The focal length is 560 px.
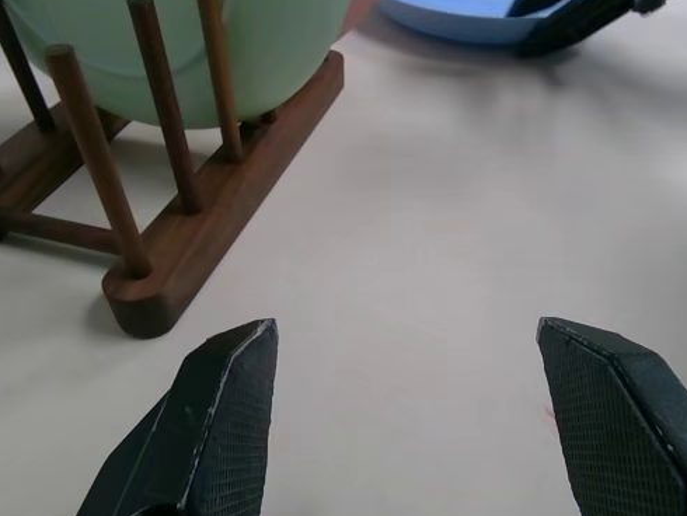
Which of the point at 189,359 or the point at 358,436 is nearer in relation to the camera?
the point at 189,359

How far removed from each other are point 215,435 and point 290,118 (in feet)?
0.775

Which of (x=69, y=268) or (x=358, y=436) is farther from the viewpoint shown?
(x=69, y=268)

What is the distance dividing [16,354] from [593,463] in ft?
0.629

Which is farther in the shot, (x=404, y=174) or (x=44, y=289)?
(x=404, y=174)

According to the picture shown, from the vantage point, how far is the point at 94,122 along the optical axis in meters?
0.160

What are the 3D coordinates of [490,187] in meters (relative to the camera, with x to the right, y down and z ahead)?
(0.071, -0.034, 0.267)

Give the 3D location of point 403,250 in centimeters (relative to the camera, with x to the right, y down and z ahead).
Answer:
(2.5, -0.3, 23.4)

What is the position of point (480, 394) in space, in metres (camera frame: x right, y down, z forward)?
(0.045, 0.045, 0.178)

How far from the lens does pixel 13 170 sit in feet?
0.820

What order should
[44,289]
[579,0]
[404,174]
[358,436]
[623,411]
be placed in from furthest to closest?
[579,0], [404,174], [44,289], [358,436], [623,411]

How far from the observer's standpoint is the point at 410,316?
0.674 ft

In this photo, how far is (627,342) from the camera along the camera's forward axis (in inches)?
3.21

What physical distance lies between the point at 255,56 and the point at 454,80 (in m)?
0.164

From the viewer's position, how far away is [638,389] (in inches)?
2.71

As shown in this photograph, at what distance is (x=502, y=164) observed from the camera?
28.1 centimetres

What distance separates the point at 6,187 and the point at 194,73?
98 mm

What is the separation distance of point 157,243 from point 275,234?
0.173ft

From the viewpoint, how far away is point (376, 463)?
16.0 centimetres

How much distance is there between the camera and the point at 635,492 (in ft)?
0.218

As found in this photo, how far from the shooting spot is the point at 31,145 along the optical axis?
0.264 m

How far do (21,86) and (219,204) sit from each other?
12.0 centimetres

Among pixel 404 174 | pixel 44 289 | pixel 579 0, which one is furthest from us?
pixel 579 0
